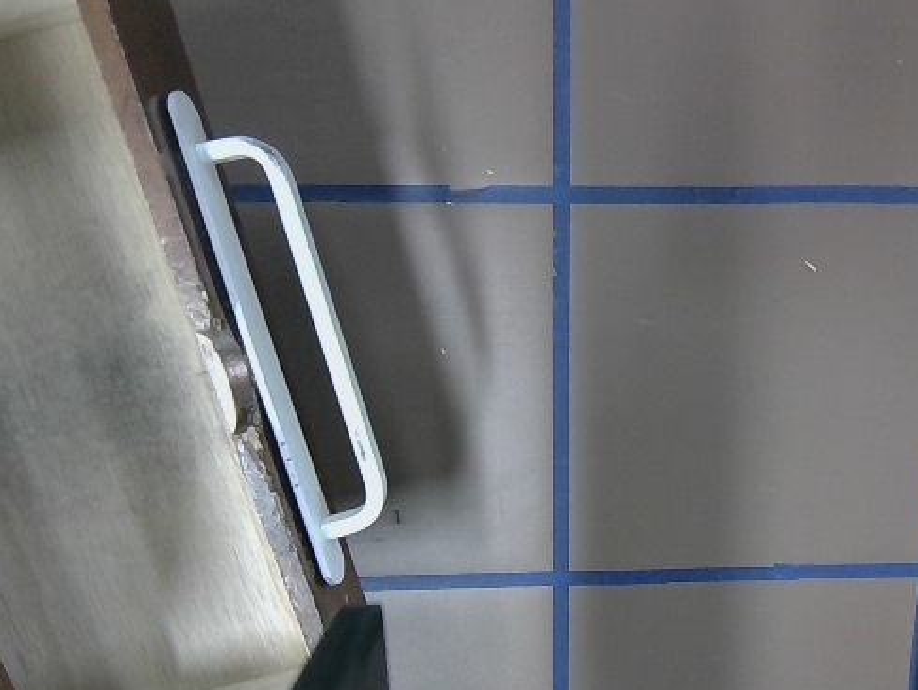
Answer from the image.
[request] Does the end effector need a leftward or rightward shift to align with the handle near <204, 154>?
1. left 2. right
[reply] 1. left
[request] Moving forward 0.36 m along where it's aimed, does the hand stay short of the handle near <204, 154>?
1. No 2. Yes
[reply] 1. No
